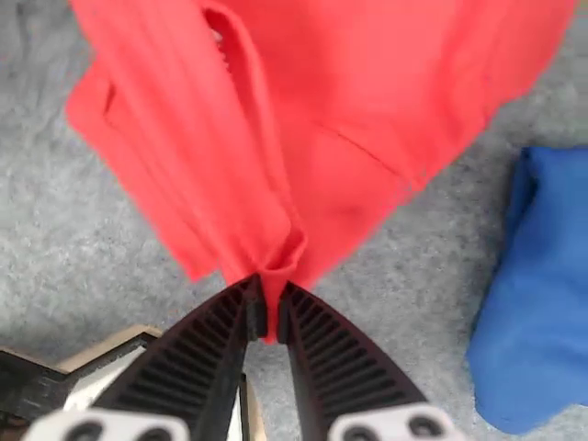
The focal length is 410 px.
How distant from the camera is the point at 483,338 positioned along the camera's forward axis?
228 millimetres

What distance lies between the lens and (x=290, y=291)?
13.3 centimetres

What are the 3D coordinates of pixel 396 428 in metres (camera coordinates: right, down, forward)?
(0.016, 0.036, 0.072)

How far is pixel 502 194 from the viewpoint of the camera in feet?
0.728

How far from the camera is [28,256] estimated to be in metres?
0.224

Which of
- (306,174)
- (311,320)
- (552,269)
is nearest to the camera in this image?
(311,320)

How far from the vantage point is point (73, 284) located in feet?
0.756

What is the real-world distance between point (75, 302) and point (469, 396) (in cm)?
24.8

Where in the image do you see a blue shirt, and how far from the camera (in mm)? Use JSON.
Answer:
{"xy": [542, 304], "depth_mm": 215}

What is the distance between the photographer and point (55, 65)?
0.628ft

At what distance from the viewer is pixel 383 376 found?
90 millimetres

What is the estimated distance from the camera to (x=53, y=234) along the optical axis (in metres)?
0.220

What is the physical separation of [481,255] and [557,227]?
44 millimetres

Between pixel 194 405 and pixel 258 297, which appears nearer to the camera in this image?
pixel 194 405

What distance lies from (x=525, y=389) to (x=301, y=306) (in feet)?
0.605

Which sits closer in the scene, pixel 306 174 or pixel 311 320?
pixel 311 320

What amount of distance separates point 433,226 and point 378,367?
0.485 feet

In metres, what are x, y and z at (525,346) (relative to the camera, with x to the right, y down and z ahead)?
(0.121, 0.068, 0.225)
